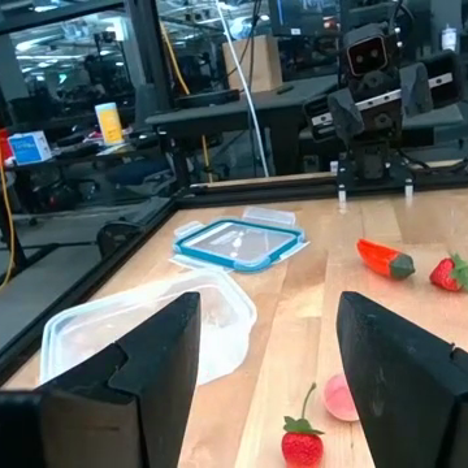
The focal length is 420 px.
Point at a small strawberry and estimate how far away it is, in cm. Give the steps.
Position in the image: (451, 277)
Edges: (448, 289), (461, 257)
Apparent span = sqrt((461 - 448)**2 + (289 - 257)**2) = 35 px
True span ~ 3.3 cm
Depth = focal length * true span / apparent span = 420 * 3.3 / 35 = 39.6 cm
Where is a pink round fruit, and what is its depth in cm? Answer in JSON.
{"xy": [338, 402], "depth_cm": 29.4}
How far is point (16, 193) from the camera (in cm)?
399.9
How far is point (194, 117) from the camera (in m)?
1.113
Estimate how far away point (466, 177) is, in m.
0.676
